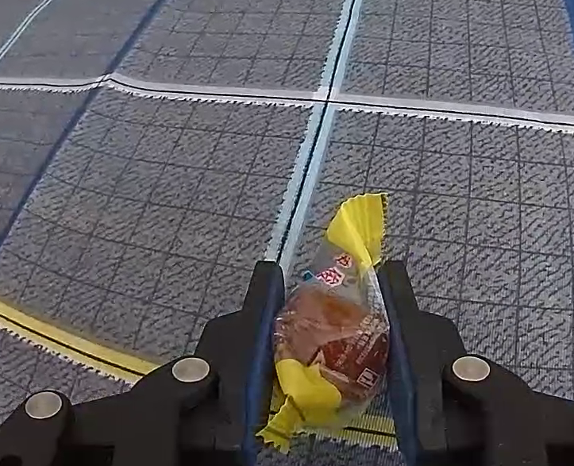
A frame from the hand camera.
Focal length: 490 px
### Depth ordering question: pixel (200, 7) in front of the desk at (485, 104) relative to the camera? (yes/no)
No.

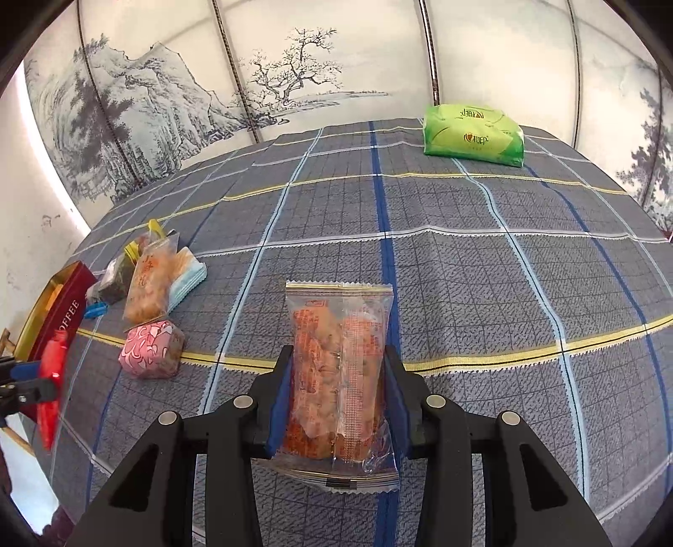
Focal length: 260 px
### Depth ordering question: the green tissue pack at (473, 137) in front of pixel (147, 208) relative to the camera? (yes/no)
Yes.

